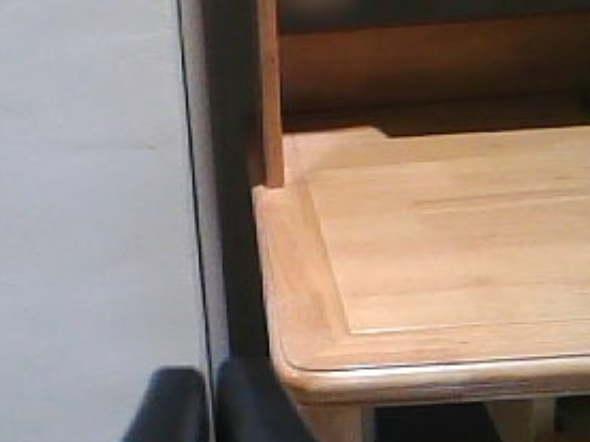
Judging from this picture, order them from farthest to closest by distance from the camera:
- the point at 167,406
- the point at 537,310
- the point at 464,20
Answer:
1. the point at 464,20
2. the point at 537,310
3. the point at 167,406

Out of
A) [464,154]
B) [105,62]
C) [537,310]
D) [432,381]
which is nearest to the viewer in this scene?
[432,381]

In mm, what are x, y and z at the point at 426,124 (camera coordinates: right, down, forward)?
(122, -90, 999)

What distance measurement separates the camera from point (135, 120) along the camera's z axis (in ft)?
2.706

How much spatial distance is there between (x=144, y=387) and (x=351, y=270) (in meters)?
0.290

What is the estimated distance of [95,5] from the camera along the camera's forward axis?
31.02 inches

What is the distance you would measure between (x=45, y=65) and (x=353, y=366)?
364 millimetres

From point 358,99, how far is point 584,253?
0.394 m

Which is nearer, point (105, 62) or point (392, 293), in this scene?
point (392, 293)

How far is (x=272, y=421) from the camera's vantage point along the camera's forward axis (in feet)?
0.338

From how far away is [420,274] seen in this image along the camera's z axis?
69.6 cm

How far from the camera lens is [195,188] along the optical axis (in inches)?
33.82

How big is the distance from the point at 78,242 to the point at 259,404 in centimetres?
77.4

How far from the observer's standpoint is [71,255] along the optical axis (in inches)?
34.05

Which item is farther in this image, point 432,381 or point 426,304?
point 426,304

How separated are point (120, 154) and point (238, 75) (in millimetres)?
139

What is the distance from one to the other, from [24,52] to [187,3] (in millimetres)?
131

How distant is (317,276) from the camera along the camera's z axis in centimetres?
70.0

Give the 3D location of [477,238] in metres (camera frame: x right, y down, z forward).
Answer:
(0.126, 0.012, 0.748)

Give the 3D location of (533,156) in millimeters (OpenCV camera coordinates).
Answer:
(196, -54, 898)

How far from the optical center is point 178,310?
0.891m

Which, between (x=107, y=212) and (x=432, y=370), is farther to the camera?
(x=107, y=212)

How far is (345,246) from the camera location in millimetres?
744
